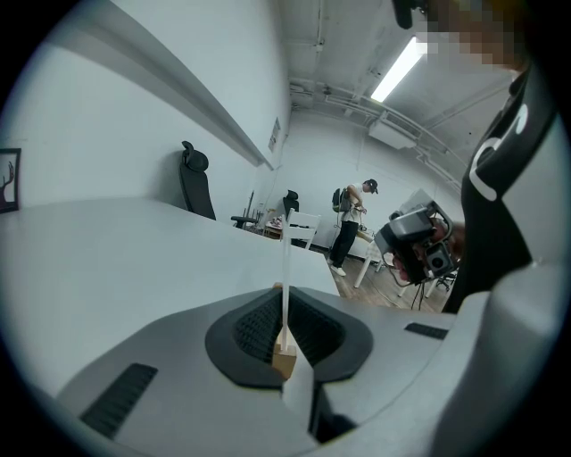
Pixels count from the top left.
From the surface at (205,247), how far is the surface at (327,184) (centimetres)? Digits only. 263.2
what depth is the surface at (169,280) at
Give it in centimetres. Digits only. 18.9
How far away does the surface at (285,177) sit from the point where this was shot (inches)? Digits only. 102.2
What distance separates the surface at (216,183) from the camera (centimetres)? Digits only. 119.8
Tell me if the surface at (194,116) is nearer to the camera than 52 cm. no
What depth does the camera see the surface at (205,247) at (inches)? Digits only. 13.2
